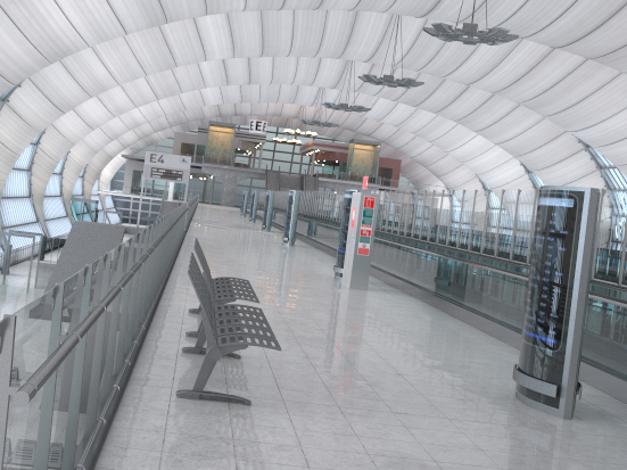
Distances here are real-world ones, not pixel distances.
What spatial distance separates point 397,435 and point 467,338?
645cm

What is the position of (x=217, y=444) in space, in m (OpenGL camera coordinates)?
(-0.57, -1.24, -6.00)

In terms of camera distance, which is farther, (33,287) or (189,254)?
(33,287)

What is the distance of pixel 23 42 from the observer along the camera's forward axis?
46162 mm

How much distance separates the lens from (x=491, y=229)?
20168 millimetres

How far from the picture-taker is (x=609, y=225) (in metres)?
14.5

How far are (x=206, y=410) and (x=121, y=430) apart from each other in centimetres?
97

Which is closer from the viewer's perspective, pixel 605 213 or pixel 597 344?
pixel 597 344

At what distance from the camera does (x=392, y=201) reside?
30830mm

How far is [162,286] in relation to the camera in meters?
13.7

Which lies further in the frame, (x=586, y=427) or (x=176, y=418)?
(x=586, y=427)

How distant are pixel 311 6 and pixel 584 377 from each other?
141 feet

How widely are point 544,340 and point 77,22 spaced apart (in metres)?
41.5

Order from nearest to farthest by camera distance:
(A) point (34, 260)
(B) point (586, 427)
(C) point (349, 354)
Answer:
(B) point (586, 427) → (C) point (349, 354) → (A) point (34, 260)

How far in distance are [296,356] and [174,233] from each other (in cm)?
1066

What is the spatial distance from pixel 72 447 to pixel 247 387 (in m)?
3.28

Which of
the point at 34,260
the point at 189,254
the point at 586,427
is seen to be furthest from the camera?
the point at 34,260

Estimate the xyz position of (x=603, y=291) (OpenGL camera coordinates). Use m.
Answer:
(3.86, -0.75, -13.74)

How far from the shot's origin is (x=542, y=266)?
872 cm

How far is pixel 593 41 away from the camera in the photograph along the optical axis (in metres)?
50.9

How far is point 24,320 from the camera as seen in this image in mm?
3072

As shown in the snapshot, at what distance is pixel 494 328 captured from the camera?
45.3 ft

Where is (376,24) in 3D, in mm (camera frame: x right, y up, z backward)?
(3962, 13370, -63870)
